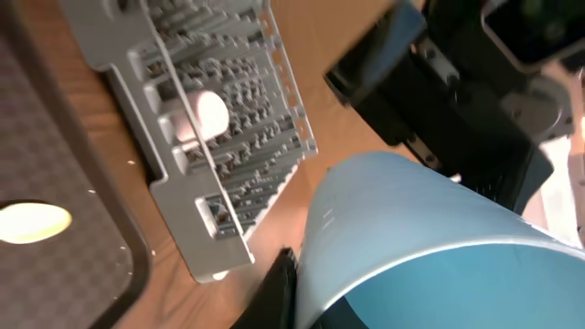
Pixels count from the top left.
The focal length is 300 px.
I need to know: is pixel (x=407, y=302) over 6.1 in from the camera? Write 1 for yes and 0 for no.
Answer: 0
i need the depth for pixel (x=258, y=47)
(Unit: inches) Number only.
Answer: 28.3
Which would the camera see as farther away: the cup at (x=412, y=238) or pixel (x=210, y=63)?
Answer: pixel (x=210, y=63)
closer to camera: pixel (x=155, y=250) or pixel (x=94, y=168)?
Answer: pixel (x=94, y=168)
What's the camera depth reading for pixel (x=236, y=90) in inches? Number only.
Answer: 24.8
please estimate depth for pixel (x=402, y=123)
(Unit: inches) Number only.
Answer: 7.8
